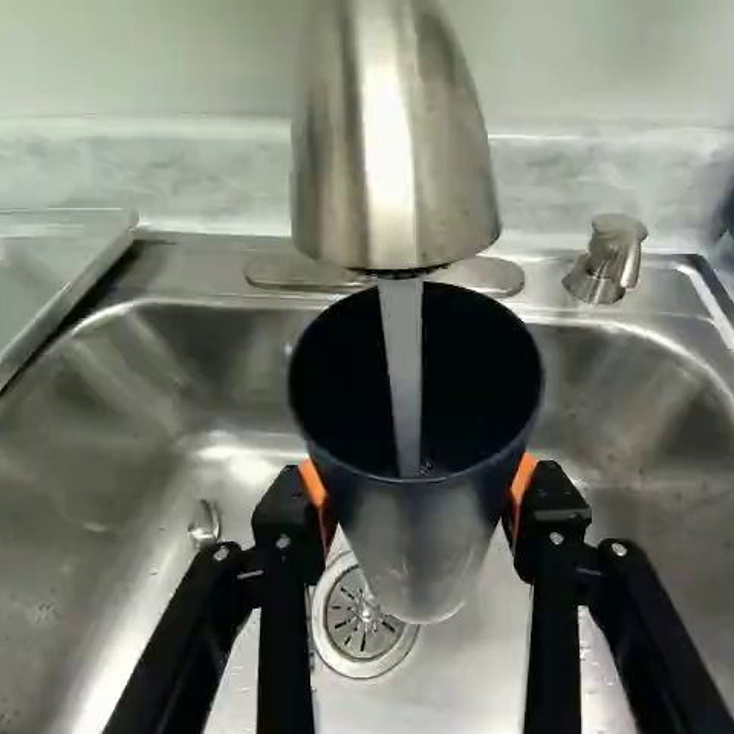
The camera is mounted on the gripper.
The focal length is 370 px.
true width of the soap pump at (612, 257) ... 0.046 meters
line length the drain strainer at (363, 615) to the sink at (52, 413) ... 0.333 meters
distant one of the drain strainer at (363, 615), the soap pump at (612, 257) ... The drain strainer
